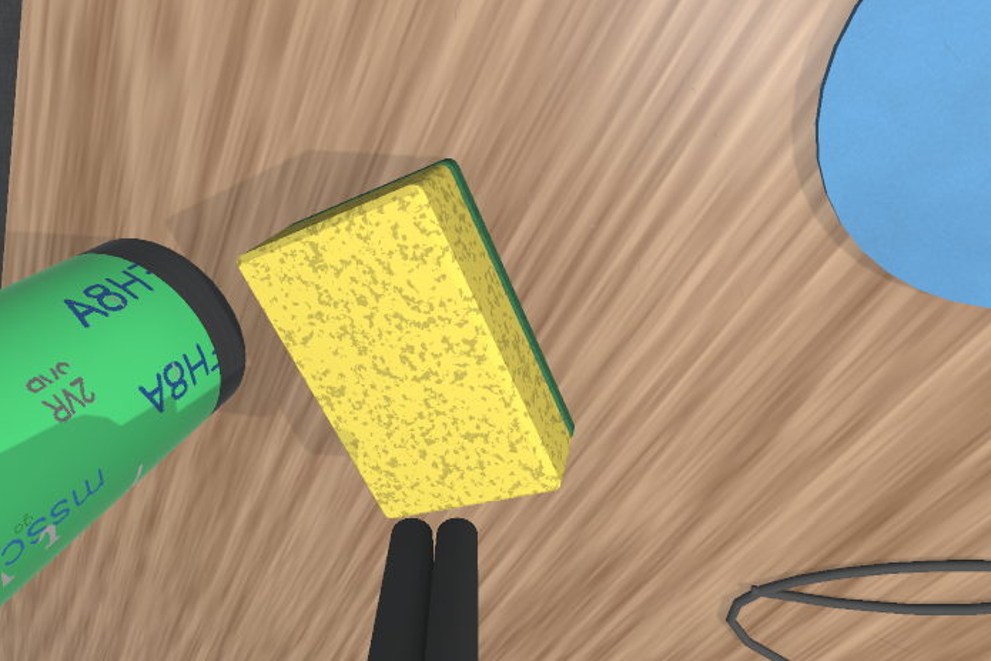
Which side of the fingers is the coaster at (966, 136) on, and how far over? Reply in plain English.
The lateral shift required before the jaws line up with the coaster at (966, 136) is 117 mm right.
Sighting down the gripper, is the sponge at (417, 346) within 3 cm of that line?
no
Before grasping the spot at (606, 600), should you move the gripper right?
yes
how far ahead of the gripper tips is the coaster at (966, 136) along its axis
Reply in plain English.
Along where the gripper points, the separation between its tips and the coaster at (966, 136) is 15 mm.
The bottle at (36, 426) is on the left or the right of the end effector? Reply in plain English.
In the photo, the bottle at (36, 426) is found to the left of the gripper.
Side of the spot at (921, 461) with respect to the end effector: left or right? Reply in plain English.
Measured against the claw, the spot at (921, 461) lies right.
